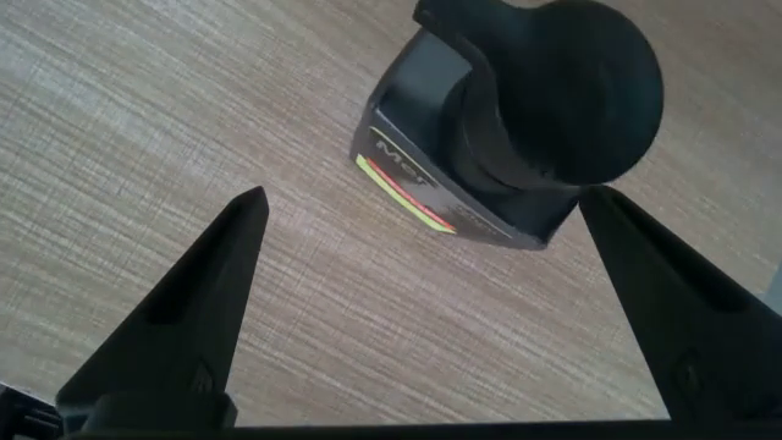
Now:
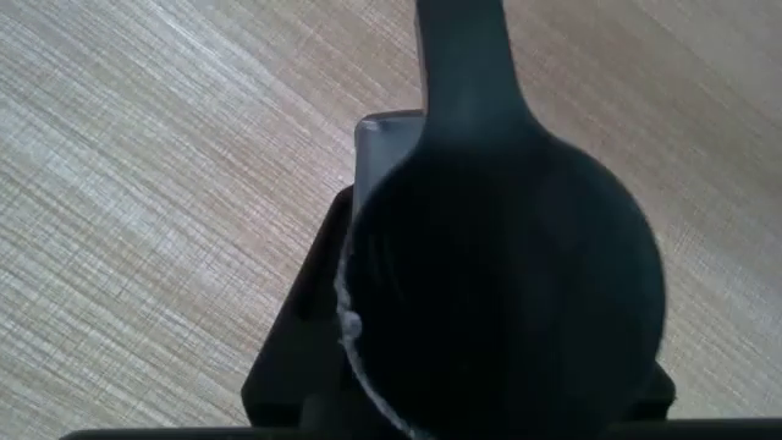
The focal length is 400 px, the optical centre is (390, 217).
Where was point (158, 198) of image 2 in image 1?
[140, 103]
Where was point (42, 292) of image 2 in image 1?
[50, 195]
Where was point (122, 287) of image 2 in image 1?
[121, 186]
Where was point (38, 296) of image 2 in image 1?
[48, 198]
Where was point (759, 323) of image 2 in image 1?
[725, 183]
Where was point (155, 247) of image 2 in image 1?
[144, 148]
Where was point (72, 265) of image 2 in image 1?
[73, 170]
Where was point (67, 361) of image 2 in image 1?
[84, 252]
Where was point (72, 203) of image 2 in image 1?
[63, 113]
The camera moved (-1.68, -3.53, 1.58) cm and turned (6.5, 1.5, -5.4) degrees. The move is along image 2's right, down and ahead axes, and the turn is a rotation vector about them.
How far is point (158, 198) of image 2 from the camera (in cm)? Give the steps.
Same point in image 1: (140, 103)
Lens distortion: small
With the camera's turn undone = (140, 103) rotated by (-6.5, -1.5, 5.4) degrees = (142, 126)
Disparity in y = 126 - 198 = -72 px
Pixels from centre = 126 - 217 = -91 px
Depth = (focal length * move down - pixels from centre * move ahead) / disparity = (400 * (-3.53) - (-91) * 1.58) / (-72) = (-1412 - (-143.78)) / (-72) = -1268.22 / (-72) = 17.6 cm
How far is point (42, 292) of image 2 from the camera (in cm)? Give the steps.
Same point in image 1: (50, 195)
Lens distortion: small
With the camera's turn undone = (50, 195) rotated by (-6.5, -1.5, 5.4) degrees = (35, 207)
Disparity in y = 207 - 292 = -85 px
Pixels from centre = 207 - 217 = -10 px
Depth = (focal length * move down - pixels from centre * move ahead) / disparity = (400 * (-3.53) - (-10) * 1.58) / (-85) = (-1412 - (-15.8)) / (-85) = -1396.2 / (-85) = 16.4 cm
